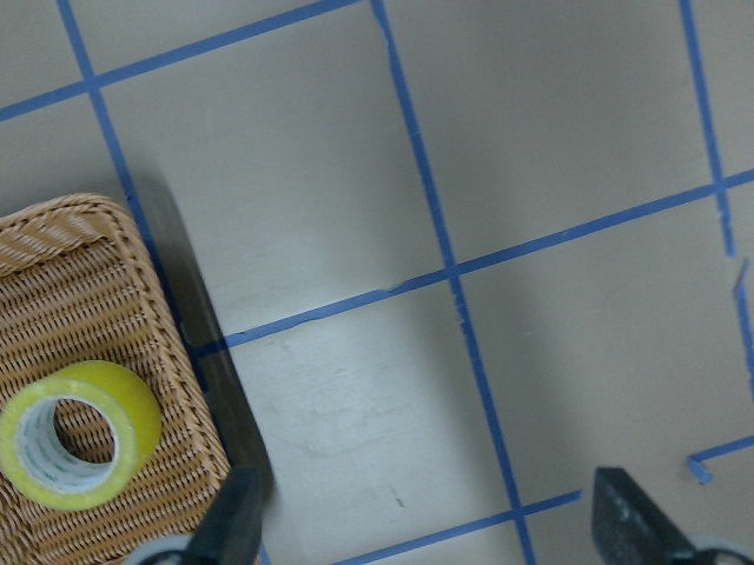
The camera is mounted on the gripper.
* **EE-frame delta to the basket at <83, 299>:** 267 mm left, then 12 mm up, then 310 mm forward
